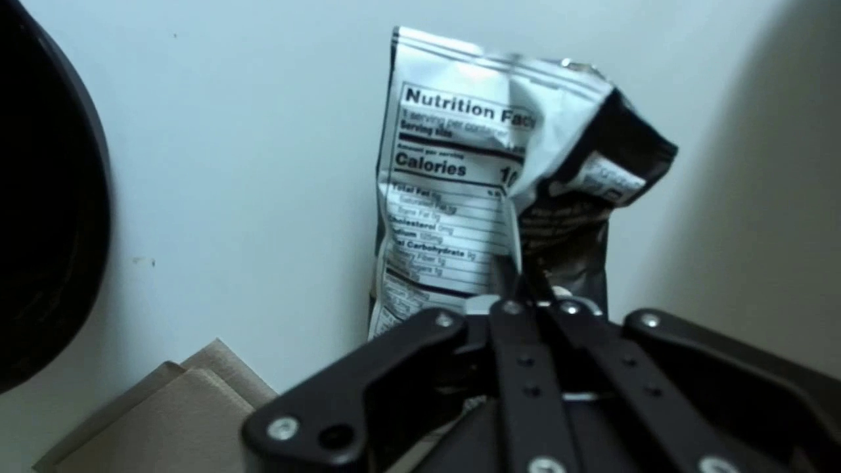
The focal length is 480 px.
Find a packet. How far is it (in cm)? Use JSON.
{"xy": [521, 150], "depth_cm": 14.5}
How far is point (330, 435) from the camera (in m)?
0.087
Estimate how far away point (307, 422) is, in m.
0.086
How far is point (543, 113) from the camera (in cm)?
13.5
